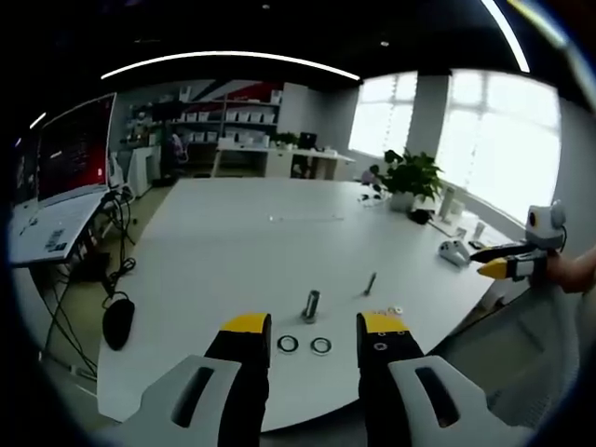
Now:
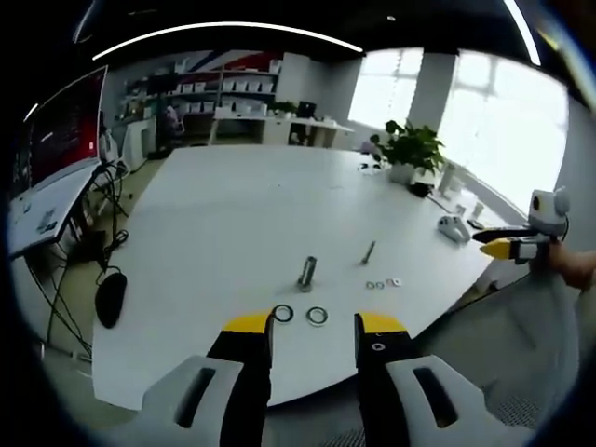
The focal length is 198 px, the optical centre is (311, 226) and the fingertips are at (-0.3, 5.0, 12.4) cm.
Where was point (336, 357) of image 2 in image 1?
[339, 382]
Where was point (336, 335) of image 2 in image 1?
[339, 363]
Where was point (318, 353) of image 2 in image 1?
[321, 380]
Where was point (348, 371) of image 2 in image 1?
[352, 397]
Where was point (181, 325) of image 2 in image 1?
[187, 351]
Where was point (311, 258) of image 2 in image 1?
[314, 292]
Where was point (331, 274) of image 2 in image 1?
[334, 305]
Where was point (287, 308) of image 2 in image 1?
[292, 339]
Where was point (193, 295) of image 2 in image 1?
[199, 324]
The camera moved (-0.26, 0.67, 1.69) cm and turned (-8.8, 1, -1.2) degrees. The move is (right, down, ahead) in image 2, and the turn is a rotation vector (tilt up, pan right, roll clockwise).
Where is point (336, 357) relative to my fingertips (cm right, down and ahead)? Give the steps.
Match in image 1: (339, 382)
Lens distortion: too large to triangulate
Depth by eye ~ 24.4 cm
Right of the camera ~ 3.7 cm
Down from the camera ~ 19.3 cm
From the fingertips = (right, down, depth) - fingertips = (3.7, 19.3, 24.4) - (-0.3, 5.0, 12.4) = (4.0, 14.3, 12.0) cm
Between the fingers? no
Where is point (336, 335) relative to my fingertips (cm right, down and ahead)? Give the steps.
Match in image 1: (339, 363)
Lens distortion: too large to triangulate
Depth by eye ~ 27.5 cm
Right of the camera ~ 4.0 cm
Down from the camera ~ 17.2 cm
From the fingertips = (right, down, depth) - fingertips = (4.0, 17.2, 27.5) - (-0.3, 5.0, 12.4) = (4.3, 12.2, 15.1) cm
Between the fingers? no
